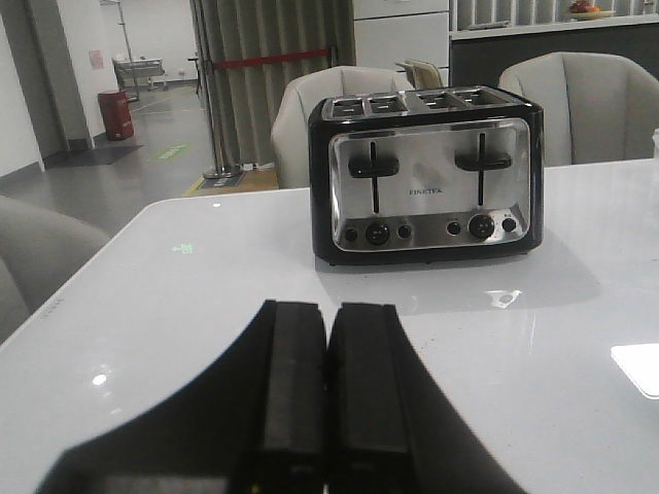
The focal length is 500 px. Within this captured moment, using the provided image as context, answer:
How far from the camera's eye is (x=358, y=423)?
7.6cm

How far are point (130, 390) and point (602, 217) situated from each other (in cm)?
60.5

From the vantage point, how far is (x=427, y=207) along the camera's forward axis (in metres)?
0.56

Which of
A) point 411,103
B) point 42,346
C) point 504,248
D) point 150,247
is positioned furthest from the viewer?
point 150,247

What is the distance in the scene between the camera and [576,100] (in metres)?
1.35

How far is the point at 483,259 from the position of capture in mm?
590

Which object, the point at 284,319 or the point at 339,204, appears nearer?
the point at 284,319

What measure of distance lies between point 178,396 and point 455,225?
0.51 m

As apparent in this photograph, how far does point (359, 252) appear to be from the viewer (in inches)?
22.58

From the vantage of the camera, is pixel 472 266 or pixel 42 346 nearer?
pixel 42 346

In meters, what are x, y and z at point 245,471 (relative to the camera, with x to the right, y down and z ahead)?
(-0.011, 0.032, 0.065)

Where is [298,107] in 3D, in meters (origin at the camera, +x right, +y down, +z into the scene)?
(-0.093, -0.337, 1.460)

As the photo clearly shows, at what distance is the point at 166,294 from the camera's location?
578 millimetres

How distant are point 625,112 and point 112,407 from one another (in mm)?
1368

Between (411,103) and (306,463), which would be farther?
(411,103)

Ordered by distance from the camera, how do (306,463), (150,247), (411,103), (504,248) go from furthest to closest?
1. (150,247)
2. (411,103)
3. (504,248)
4. (306,463)

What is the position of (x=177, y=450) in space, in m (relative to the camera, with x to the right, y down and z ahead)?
(-0.019, 0.029, 0.065)

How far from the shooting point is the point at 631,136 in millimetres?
1306

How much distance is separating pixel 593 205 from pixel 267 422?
0.75 meters

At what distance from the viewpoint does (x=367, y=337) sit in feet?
0.34

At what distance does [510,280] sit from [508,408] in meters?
0.20

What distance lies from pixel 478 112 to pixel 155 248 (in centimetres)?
46.7

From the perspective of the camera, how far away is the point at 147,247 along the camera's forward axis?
0.72m
